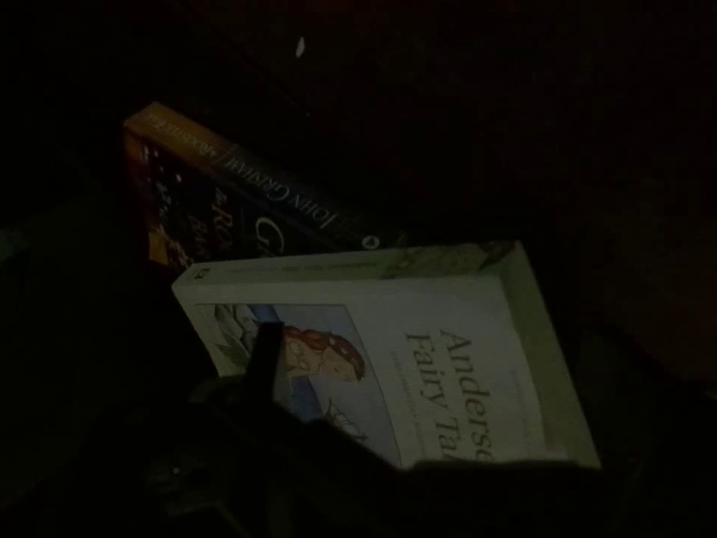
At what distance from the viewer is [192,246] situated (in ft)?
1.147

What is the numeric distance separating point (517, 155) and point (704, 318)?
0.284 feet

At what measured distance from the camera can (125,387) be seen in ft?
1.262

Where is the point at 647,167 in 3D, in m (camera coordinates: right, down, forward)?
(0.094, -0.033, 0.184)

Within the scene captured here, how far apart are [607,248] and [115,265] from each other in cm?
32.5

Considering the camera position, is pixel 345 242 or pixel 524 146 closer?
pixel 524 146

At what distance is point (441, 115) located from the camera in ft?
0.728

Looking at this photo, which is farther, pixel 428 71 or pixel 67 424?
pixel 67 424

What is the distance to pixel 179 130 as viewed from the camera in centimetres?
31.4

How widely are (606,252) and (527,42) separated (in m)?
0.081

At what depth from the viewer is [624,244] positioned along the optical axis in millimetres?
202

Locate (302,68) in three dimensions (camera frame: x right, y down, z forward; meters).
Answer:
(-0.026, -0.094, 0.256)

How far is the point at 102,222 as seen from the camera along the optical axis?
0.390m

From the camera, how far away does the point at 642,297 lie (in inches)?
8.18

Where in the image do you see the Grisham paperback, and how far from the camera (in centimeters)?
(255,196), 27.8 centimeters

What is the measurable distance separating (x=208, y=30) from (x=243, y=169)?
74 mm

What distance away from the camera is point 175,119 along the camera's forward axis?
32.0 cm

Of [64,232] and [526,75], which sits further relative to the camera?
[64,232]
